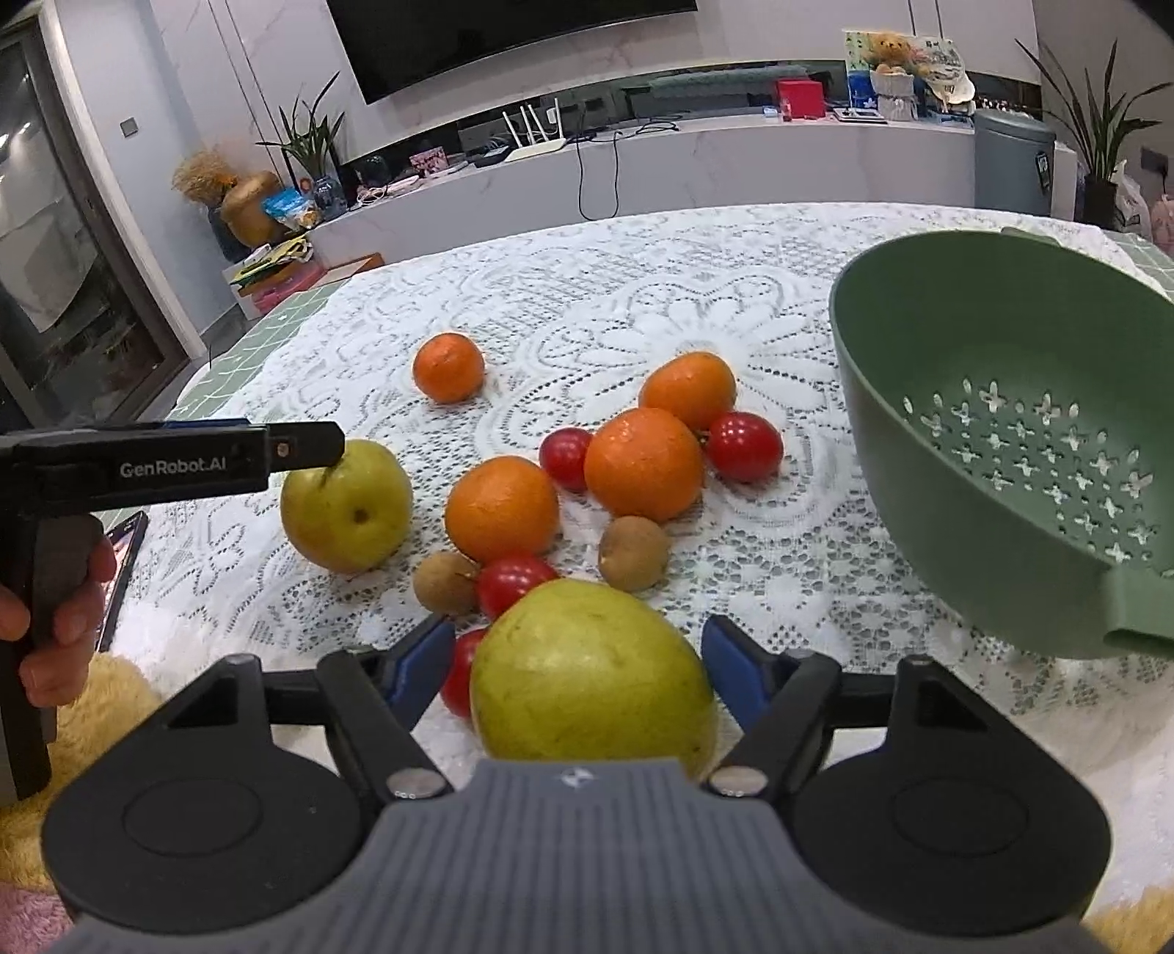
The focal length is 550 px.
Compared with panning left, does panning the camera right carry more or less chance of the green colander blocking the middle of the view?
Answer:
more
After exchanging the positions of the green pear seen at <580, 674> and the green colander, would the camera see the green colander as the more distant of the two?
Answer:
no
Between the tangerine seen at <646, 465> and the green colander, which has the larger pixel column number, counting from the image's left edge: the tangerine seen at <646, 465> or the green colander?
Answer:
the green colander
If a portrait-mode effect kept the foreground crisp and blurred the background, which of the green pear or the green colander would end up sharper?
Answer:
the green pear
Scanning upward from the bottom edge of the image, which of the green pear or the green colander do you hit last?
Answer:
the green colander
